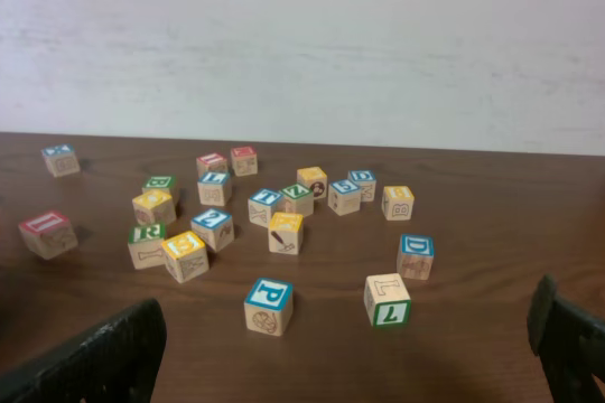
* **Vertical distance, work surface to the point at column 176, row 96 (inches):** 2.9
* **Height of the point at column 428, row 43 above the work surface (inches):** 6.7
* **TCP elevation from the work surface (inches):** 6.4
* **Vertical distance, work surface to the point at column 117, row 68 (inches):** 4.4
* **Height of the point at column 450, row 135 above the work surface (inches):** 0.9
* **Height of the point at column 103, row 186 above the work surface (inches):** 0.0
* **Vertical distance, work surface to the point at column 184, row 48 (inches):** 5.7
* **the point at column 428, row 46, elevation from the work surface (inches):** 6.6
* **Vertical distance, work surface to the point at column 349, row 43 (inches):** 6.5
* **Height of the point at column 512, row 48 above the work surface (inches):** 6.7
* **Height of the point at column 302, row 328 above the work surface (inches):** 0.0
